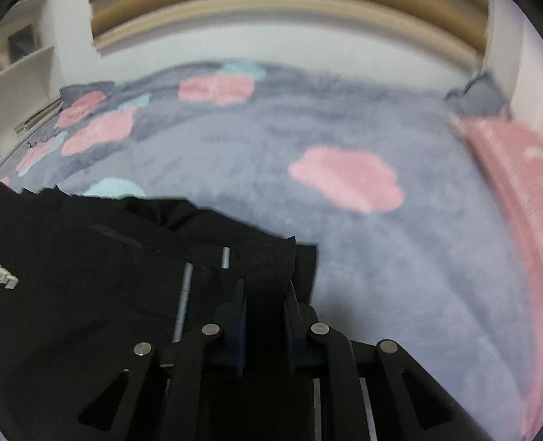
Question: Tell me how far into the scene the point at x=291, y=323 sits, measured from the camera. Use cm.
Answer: 8.5 centimetres.

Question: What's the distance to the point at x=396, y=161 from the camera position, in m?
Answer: 0.328 metres.

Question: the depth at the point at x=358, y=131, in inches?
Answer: 15.0 inches.

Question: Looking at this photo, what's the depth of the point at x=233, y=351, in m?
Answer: 0.068 metres.

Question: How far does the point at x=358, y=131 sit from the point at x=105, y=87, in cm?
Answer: 93.2 centimetres.

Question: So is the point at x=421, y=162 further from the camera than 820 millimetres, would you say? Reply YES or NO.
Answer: NO.

